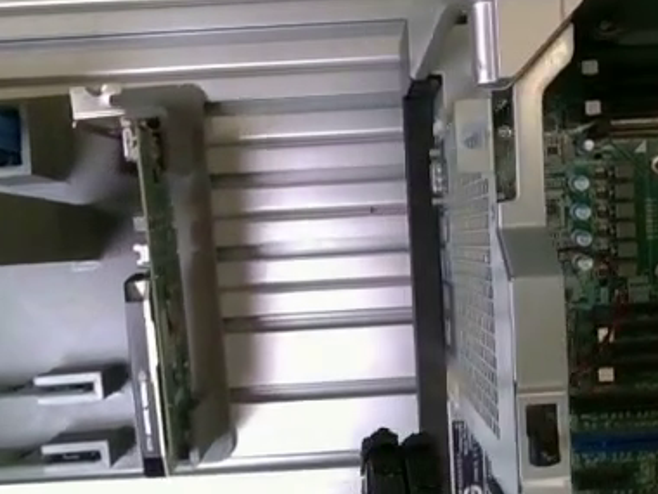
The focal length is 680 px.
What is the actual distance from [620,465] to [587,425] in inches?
1.12

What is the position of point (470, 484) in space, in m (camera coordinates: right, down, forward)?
(0.076, 0.127, 0.358)

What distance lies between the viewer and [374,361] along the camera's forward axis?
1.231 feet

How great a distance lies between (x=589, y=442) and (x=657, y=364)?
0.055 m

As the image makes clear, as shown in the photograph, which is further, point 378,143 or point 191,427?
point 378,143

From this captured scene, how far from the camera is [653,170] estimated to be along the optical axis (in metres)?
0.355

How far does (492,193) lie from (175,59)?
221 mm

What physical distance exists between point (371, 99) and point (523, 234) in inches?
6.88

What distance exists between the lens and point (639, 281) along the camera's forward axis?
1.167 feet

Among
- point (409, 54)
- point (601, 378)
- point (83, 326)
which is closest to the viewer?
point (409, 54)

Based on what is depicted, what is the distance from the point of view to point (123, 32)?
37.9 centimetres

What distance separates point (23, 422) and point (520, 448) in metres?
0.280

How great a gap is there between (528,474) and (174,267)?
0.637 ft

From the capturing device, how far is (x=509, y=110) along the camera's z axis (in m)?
0.225

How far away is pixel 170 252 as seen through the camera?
32.8cm

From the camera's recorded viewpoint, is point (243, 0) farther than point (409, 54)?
Yes

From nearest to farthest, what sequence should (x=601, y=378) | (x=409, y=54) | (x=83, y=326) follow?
(x=409, y=54) → (x=601, y=378) → (x=83, y=326)

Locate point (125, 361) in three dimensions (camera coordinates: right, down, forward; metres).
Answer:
(-0.109, 0.062, 0.368)

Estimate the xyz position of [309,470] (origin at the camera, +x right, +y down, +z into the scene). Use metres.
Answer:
(-0.011, 0.125, 0.377)

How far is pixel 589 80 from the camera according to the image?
34.5 cm

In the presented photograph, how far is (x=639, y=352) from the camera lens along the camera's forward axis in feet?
1.160

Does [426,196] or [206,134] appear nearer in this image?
[426,196]

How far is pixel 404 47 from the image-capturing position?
14.04 inches
